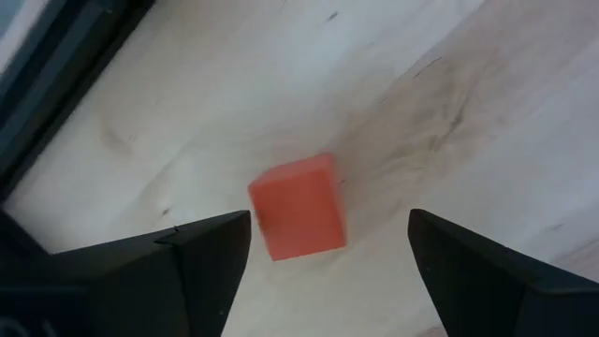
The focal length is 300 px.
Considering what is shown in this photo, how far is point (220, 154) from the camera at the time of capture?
14.5 cm

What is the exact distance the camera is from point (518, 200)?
128 millimetres

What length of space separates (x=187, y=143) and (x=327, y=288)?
0.328 ft

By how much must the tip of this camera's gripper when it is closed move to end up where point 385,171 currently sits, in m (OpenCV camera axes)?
(0.026, -0.019, 0.025)

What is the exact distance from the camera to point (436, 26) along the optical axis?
118 mm

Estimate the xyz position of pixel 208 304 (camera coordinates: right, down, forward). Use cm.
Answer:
(-2.2, 3.1, 7.1)

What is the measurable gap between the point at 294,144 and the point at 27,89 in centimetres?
12.6

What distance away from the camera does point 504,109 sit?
0.121 meters

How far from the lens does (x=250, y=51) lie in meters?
0.131

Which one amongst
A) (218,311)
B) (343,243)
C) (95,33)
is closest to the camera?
(218,311)

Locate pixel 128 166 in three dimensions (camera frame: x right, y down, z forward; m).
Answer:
(-0.089, -0.003, 0.155)

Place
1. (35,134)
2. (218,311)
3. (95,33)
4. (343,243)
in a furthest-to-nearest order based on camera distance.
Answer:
(35,134)
(95,33)
(343,243)
(218,311)

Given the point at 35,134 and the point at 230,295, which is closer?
the point at 230,295

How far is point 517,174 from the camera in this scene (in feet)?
0.412

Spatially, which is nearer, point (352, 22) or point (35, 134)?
point (352, 22)

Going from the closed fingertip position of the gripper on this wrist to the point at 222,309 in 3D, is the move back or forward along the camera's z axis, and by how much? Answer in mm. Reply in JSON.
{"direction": "back", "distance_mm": 30}

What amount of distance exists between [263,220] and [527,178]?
0.110 m

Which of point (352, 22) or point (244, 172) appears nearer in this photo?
point (352, 22)

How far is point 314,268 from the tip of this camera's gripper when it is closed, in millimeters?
52

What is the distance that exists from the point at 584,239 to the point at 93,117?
0.234 m

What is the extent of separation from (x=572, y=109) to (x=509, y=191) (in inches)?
1.52

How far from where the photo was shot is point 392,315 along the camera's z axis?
15.1 centimetres

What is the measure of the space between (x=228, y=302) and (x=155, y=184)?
94 mm

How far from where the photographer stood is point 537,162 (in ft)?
0.404

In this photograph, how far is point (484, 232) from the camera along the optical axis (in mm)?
134

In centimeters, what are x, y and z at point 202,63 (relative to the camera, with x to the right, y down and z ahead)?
(-4.5, -4.9, 13.6)

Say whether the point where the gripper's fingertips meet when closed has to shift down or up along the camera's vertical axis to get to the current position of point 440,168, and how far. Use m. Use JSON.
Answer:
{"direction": "up", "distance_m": 0.020}
